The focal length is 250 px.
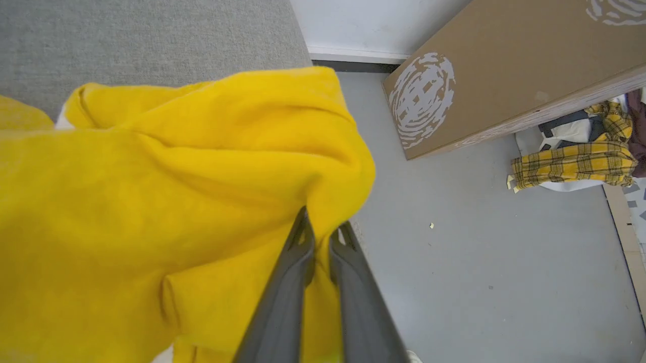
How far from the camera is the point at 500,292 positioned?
707mm

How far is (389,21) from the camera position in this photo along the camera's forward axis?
21.45 inches

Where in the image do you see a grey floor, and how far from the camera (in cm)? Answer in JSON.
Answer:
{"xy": [454, 277], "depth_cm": 65.5}

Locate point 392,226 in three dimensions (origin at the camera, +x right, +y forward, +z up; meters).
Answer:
(0.177, 0.618, -0.115)

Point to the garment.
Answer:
(166, 182)

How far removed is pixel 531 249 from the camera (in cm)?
79.6

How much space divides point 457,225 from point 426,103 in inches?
14.03

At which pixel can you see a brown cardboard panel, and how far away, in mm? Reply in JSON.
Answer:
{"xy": [515, 65], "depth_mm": 439}

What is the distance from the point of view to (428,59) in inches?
22.97

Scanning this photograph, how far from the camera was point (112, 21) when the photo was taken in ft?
0.47

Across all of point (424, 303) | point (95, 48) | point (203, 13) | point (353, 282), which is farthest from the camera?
point (424, 303)

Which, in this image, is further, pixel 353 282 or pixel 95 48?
pixel 95 48

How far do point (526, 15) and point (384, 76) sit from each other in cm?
36.2

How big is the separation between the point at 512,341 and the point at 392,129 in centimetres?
69.8

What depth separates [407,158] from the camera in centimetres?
68.4

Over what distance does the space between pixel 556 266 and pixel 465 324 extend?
487mm

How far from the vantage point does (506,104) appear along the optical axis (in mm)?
463

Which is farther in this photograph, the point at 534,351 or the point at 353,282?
the point at 534,351

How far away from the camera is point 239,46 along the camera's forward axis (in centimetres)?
17.9

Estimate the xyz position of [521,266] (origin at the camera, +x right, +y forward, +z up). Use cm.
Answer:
(63.2, 76.5, -27.3)
